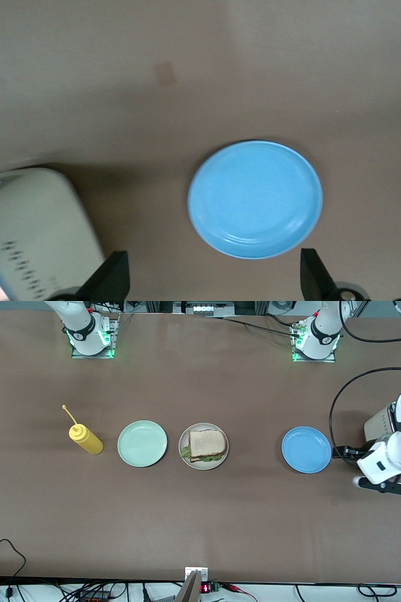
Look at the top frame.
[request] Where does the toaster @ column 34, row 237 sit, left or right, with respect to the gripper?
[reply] left
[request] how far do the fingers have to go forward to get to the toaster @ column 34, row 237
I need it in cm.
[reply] 15.9 centimeters
